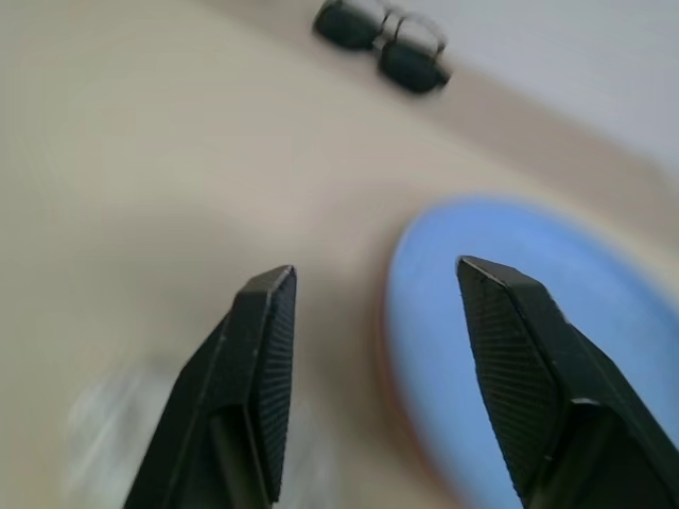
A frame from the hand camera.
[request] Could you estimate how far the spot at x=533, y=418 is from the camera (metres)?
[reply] 0.066 m from the camera.
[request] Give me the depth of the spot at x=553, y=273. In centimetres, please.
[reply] About 28.4 cm.
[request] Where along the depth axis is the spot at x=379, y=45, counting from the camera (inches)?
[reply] I'd estimate 17.7 in.
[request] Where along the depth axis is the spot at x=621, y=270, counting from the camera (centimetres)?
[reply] 29.4 cm, roughly.
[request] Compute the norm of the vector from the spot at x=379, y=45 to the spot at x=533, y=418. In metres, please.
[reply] Estimated: 0.458 m.
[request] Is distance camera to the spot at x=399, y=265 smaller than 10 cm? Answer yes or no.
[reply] no
